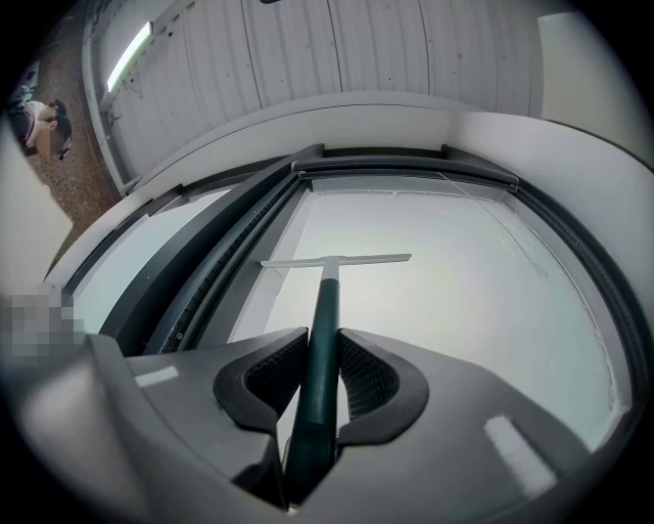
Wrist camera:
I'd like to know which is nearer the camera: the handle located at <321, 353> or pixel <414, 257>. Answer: I'd say the handle located at <321, 353>.
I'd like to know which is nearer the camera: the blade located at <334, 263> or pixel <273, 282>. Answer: I'd say the blade located at <334, 263>.
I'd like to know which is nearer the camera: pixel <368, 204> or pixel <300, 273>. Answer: I'd say pixel <300, 273>.
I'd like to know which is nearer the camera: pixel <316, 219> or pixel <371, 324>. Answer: I'd say pixel <371, 324>.
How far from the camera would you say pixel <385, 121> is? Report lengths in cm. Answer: About 80.1 cm.
